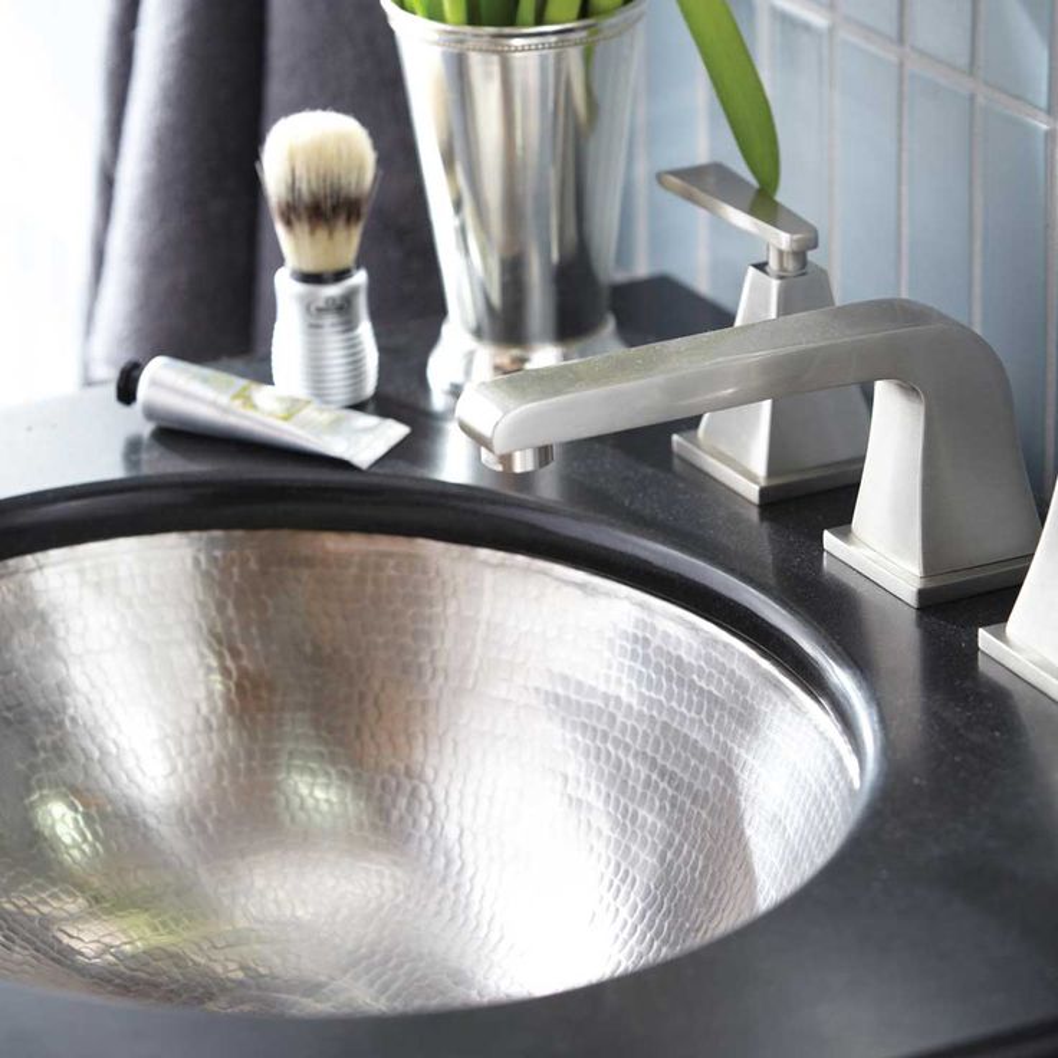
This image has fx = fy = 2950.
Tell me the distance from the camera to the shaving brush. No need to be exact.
1022 mm
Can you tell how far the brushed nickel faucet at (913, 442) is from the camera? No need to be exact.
890 mm
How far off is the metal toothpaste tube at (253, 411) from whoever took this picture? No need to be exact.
1015 mm
